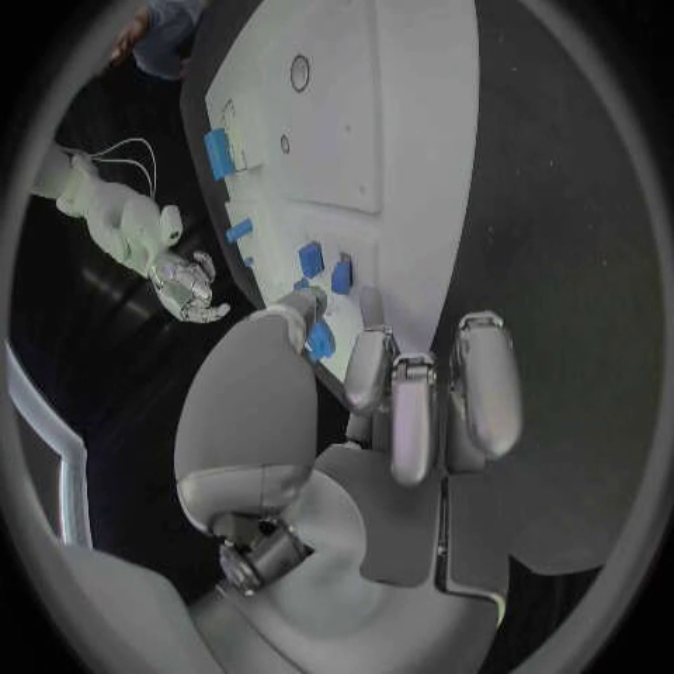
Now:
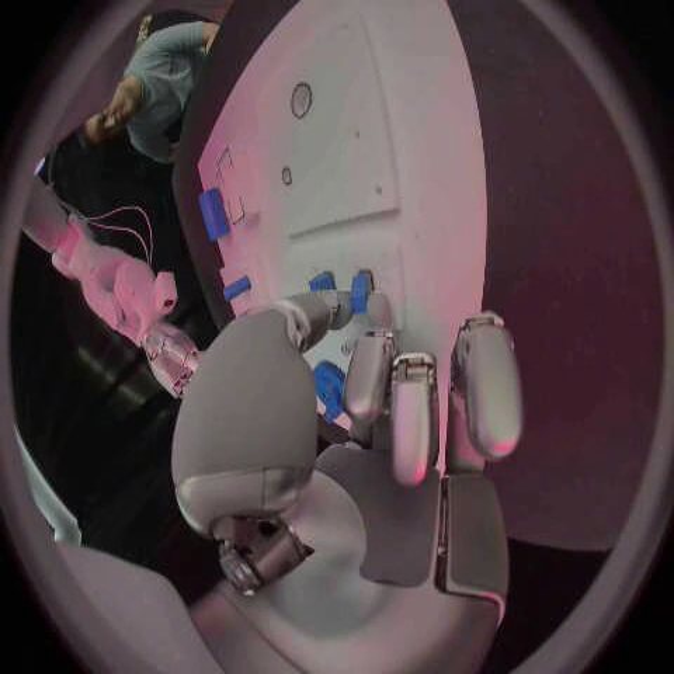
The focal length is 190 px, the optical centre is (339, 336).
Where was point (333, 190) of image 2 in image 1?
[324, 174]
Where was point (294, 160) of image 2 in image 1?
[292, 131]
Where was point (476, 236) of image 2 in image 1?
[448, 262]
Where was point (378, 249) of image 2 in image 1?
[358, 241]
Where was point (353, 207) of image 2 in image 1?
[340, 196]
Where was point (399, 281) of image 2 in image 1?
[373, 274]
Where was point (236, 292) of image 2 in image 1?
[240, 233]
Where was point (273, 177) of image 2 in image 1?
[273, 138]
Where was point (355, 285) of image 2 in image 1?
[338, 269]
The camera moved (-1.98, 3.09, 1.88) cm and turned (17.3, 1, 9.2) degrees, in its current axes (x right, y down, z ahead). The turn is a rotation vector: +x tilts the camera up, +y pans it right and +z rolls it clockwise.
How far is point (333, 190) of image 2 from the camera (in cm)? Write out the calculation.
In image 1: (324, 174)
Lens distortion: too large to triangulate
Depth ~ 11.7 cm
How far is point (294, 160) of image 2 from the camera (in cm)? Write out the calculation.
In image 1: (292, 131)
Lens distortion: too large to triangulate
Depth ~ 12.3 cm
